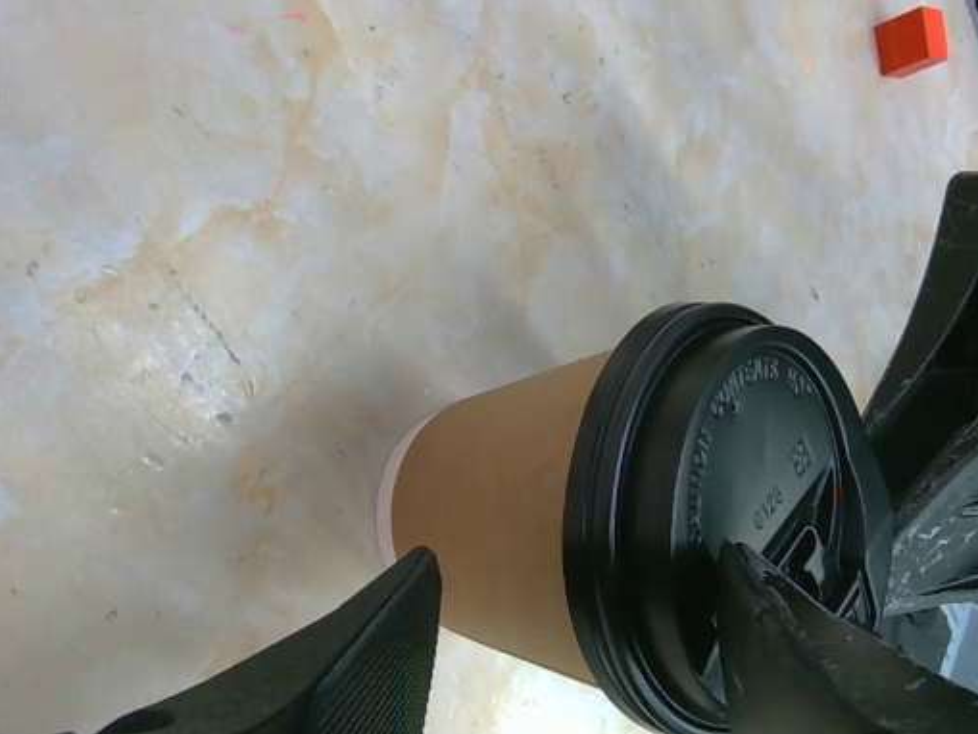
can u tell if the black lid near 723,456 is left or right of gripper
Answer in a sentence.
To center on the black lid near 723,456, the arm must translate right.

